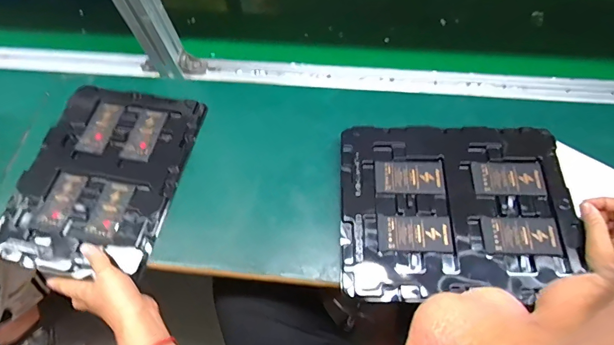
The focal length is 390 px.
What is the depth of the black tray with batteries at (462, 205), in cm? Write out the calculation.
Endpoints: (340, 224), (583, 226)
Real span ≈ 29.6 cm
Span in the image = √((583 - 340)² + (226 - 224)²) = 243 px
Depth = focal length · real span / span in the image = 390 · 29.6 / 243 = 47.5 cm
